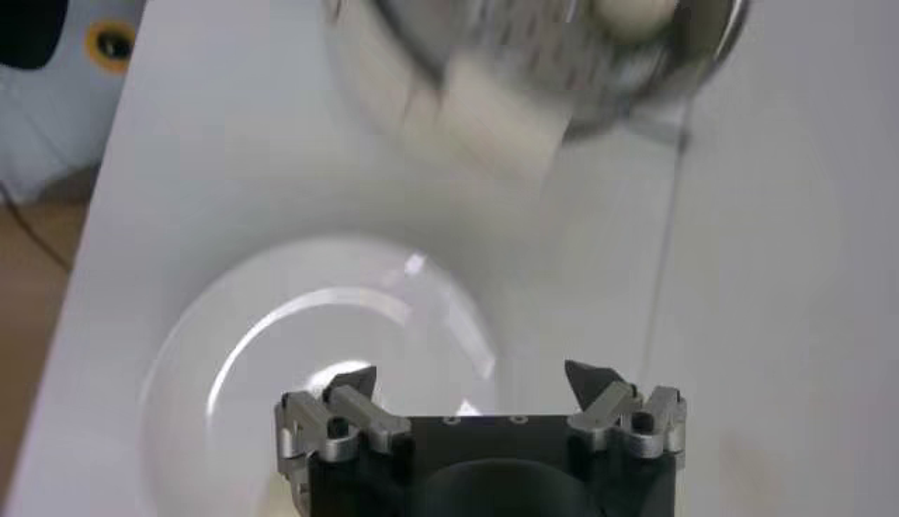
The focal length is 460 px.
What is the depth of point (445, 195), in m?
0.47
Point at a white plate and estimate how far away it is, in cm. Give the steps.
Location: (342, 304)
Edge pixels: (142, 442), (462, 291)
Apparent size = sqrt((462 - 142)^2 + (442 - 291)^2) = 354 px
Real size: about 29.7 cm
Distance from the camera = focal length * real size / apparent size = 460 * 29.7 / 354 = 38.6 cm
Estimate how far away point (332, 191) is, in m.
0.43
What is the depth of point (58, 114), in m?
0.77
